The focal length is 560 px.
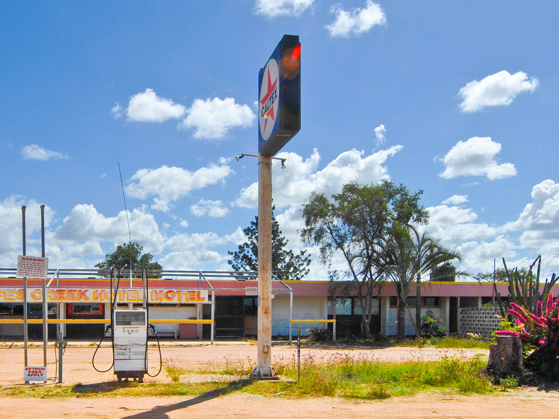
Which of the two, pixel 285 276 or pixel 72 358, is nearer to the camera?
pixel 72 358

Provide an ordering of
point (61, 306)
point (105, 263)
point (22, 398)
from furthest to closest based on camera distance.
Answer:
point (105, 263), point (61, 306), point (22, 398)

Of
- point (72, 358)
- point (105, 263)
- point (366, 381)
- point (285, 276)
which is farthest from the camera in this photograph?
point (105, 263)

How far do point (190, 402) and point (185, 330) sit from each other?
1797 centimetres

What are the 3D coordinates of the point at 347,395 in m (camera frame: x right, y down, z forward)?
(1.30, 3.64, 11.15)

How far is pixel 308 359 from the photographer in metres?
17.1

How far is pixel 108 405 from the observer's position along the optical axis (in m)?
9.59

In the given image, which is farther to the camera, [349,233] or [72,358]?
[349,233]

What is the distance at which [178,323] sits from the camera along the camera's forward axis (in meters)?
27.4

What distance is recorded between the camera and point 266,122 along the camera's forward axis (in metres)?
13.5

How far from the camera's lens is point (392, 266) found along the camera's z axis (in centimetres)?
2857

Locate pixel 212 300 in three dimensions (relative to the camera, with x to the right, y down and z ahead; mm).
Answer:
(-3049, 4091, 25075)

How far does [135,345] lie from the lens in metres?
11.7

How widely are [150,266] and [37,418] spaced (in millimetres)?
55523

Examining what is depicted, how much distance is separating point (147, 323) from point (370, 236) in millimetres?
19295

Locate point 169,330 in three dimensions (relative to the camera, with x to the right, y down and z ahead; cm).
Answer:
(-552, 606, 2765)

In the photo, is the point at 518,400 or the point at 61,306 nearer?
the point at 518,400

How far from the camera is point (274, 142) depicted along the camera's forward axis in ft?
43.0

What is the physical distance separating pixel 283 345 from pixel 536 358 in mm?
11855

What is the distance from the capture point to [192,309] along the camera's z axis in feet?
93.0

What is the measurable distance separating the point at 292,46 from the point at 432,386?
26.7 feet

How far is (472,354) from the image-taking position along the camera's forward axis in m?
21.3

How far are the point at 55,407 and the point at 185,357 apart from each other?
9047 millimetres
